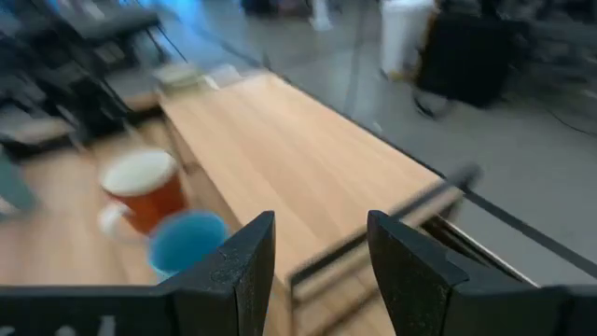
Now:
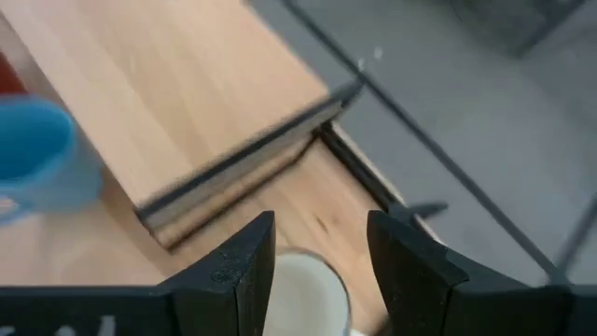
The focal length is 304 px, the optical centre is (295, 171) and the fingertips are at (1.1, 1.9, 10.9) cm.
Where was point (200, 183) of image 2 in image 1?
[333, 260]
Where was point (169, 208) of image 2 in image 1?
[308, 284]
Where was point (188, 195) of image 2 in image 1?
[324, 274]
